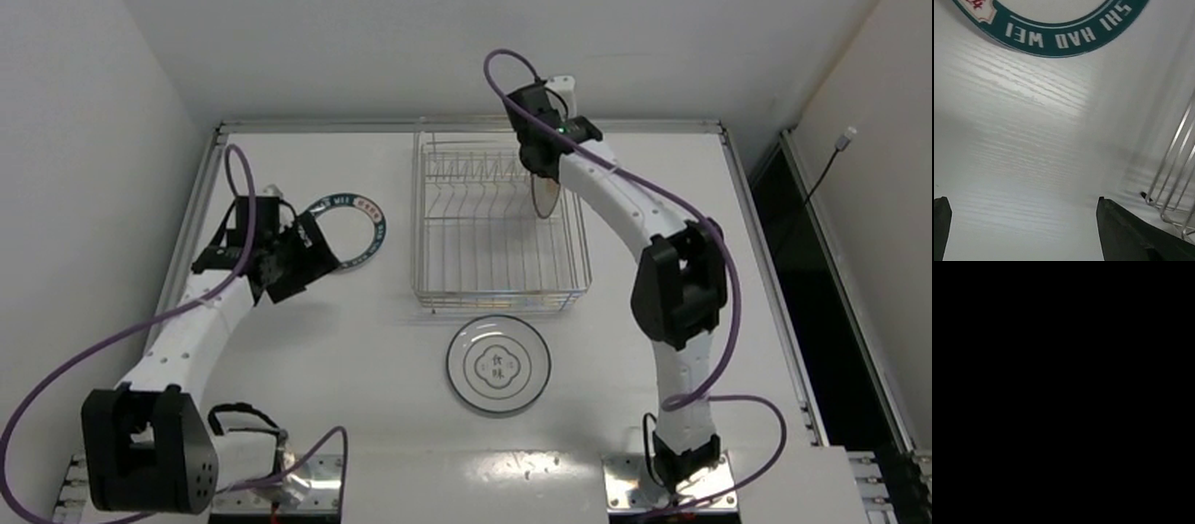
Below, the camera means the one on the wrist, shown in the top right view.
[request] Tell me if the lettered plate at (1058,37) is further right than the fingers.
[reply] yes
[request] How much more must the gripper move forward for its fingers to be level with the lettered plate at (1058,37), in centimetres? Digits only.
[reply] 13.5
